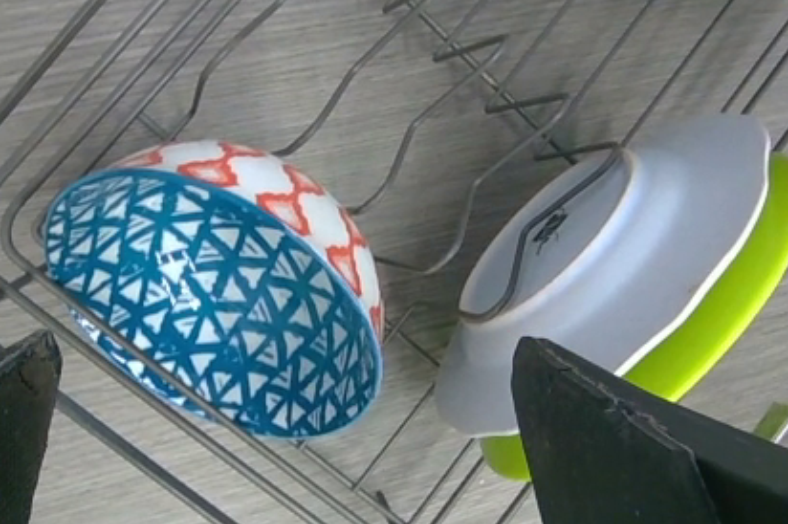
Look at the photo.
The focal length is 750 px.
**Question:** Is it the dish rack seen at (509, 27) or the blue patterned bowl seen at (178, 262) that is closer to the gripper's fingertips?
**Answer:** The blue patterned bowl.

**Question:** To bring the white plate seen at (624, 262) over to the dish rack seen at (509, 27), does the robot need to move it down or up in the image?
**Answer:** Up.

**Question:** Moving right, would the gripper be retreating from the white plate seen at (624, 262)? Yes or no?
**Answer:** No.

**Question:** Along the camera's depth axis, is the dish rack seen at (509, 27) closer or farther than the white plate seen at (624, 262)?
**Answer:** Farther.

